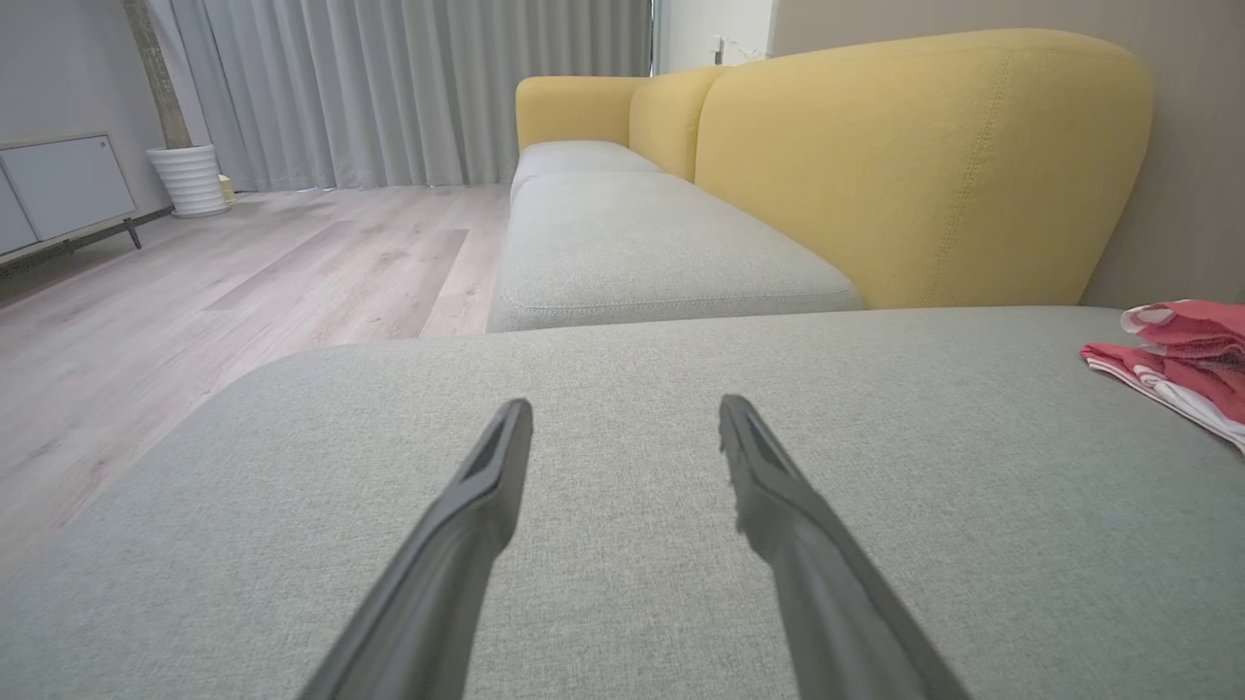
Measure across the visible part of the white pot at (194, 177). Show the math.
Actual size ~ 29.0 cm
Edges: (165, 186), (219, 171)
Apparent size = sqrt((219 - 165)**2 + (186 - 171)**2) = 56 px
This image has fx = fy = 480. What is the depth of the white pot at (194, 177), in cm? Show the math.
Depth = focal length * actual size / apparent size = 480 * 29.0 / 56 = 248.6 cm
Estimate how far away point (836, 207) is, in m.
0.827
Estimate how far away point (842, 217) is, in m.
0.812
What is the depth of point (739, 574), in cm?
22.8
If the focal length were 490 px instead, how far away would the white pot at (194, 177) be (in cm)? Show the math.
Depth = focal length * actual size / apparent size = 490 * 29.0 / 56 = 253.8 cm
